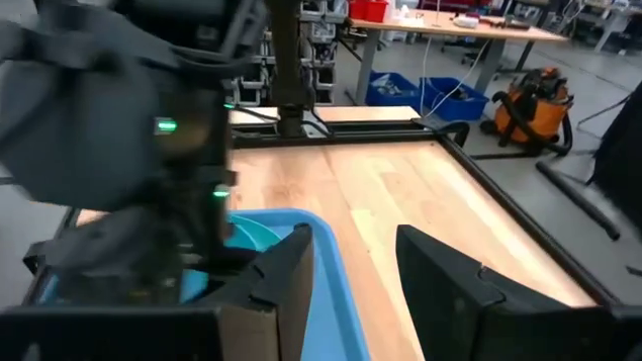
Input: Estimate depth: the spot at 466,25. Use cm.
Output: 244.8cm.
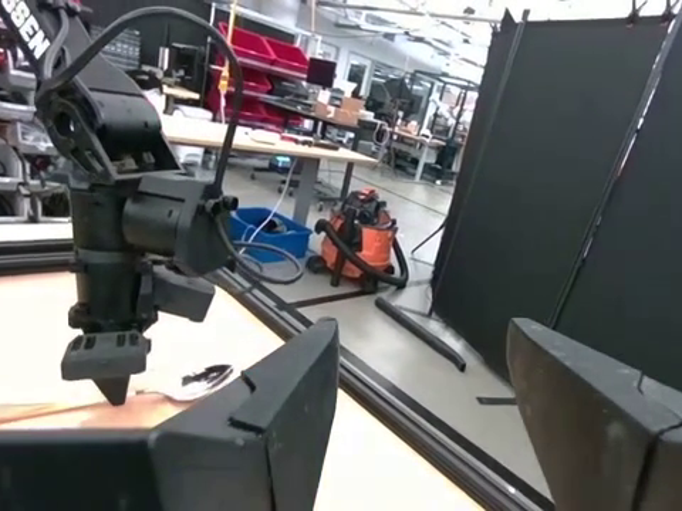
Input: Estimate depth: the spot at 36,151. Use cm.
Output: 198.3cm.
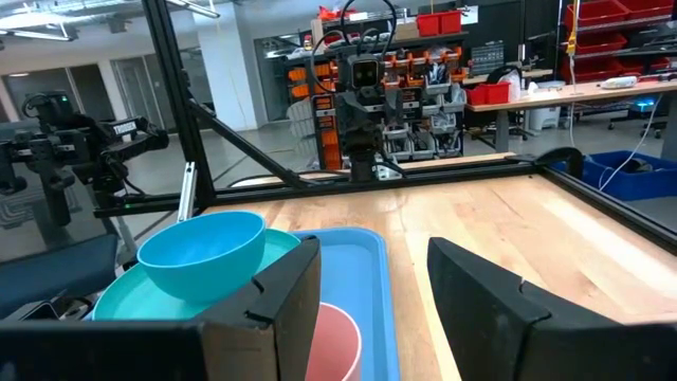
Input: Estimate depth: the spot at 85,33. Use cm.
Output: 457.3cm.
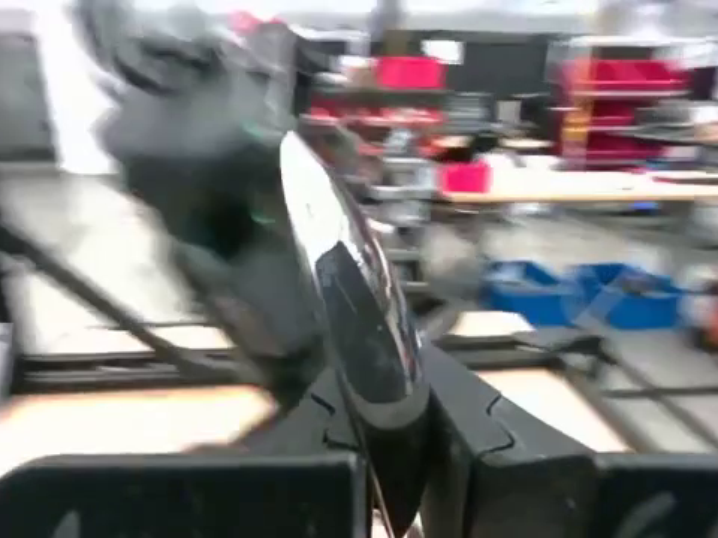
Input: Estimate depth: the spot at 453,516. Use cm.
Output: 6.6cm.
